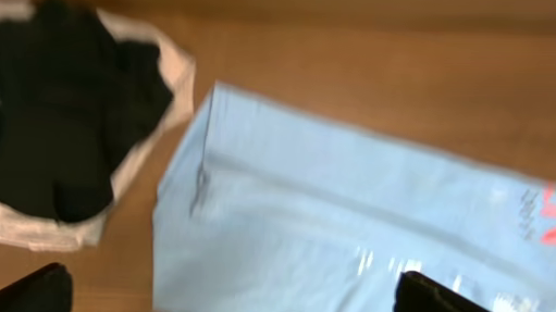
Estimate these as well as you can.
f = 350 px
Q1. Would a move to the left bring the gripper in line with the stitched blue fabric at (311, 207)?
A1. No

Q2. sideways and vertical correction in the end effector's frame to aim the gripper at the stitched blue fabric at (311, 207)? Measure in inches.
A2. Right 3.8 in / down 7.2 in

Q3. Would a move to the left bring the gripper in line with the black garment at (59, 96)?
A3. Yes

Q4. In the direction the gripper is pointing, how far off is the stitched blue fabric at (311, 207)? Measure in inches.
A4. 12.1 in

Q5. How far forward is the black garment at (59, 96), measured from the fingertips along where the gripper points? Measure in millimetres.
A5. 248 mm

